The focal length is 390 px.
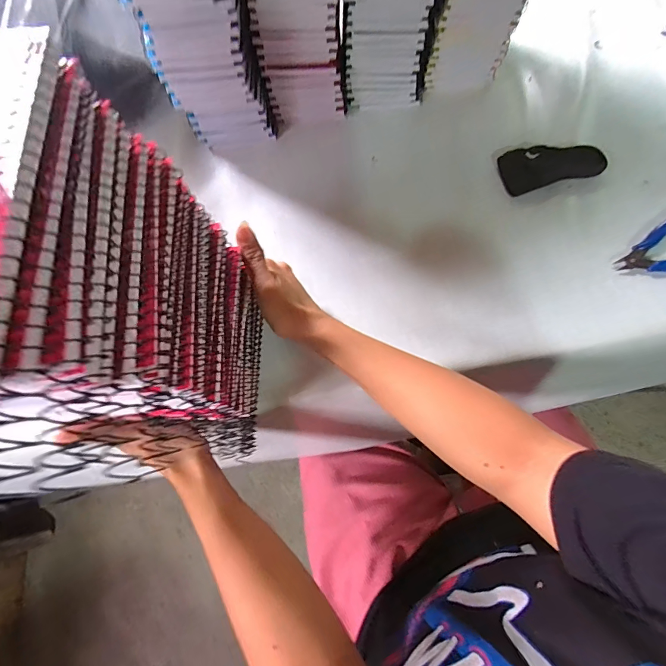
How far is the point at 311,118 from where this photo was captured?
1.575ft

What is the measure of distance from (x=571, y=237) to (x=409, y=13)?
0.296 m

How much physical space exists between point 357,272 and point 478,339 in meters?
0.145

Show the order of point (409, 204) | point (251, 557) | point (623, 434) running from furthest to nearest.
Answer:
point (623, 434) > point (409, 204) > point (251, 557)

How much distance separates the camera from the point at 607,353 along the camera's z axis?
1.318ft

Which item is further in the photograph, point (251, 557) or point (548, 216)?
point (548, 216)

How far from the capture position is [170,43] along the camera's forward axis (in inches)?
14.20

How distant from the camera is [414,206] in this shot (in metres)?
0.448

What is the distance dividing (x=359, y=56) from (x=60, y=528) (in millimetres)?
1297

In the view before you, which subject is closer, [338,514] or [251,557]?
[251,557]

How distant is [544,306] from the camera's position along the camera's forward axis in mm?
397

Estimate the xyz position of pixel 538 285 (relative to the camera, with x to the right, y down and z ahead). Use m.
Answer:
(0.221, -0.052, 0.403)

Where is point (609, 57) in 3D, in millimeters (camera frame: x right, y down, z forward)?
(387, -386, 507)

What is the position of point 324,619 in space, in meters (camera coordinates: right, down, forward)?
(-0.006, 0.224, 0.315)

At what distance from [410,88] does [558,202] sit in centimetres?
22.8

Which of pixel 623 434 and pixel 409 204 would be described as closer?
pixel 409 204

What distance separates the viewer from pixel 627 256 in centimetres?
40.1

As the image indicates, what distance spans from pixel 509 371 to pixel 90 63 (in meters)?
0.597

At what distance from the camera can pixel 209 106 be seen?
42.8 centimetres

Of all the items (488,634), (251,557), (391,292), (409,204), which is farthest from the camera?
(409,204)

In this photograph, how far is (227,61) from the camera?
37.6cm

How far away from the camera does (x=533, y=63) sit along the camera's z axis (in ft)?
1.603

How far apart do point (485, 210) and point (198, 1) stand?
13.51 inches
